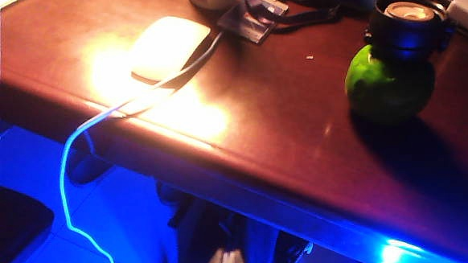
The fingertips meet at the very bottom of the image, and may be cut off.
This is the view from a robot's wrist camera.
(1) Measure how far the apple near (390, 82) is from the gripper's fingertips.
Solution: 26.6cm
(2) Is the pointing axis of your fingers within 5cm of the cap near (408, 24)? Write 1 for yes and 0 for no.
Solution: 0
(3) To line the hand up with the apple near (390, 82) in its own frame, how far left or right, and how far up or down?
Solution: 11.9cm right, 5.6cm down
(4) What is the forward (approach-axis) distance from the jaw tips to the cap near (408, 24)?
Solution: 23.5cm
